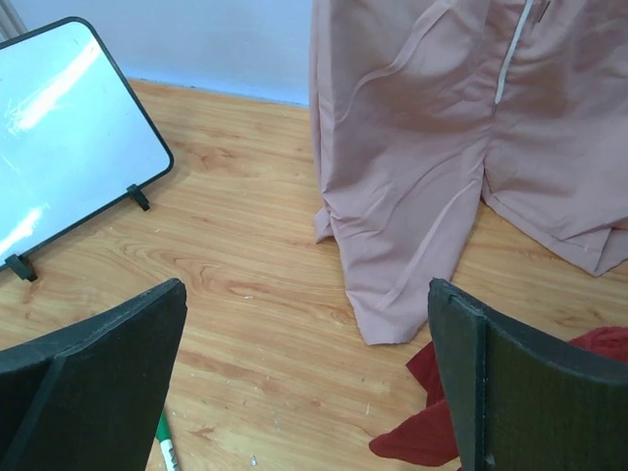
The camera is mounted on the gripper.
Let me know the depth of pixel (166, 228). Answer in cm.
55.9
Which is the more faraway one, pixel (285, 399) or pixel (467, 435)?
pixel (285, 399)
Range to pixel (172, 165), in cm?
58.4
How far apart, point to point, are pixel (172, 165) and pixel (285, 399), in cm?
34.9
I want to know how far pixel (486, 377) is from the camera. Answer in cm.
9.5
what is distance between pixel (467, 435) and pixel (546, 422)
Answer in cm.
4.2
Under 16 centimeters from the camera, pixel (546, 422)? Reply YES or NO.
YES
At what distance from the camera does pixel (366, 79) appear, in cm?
37.3
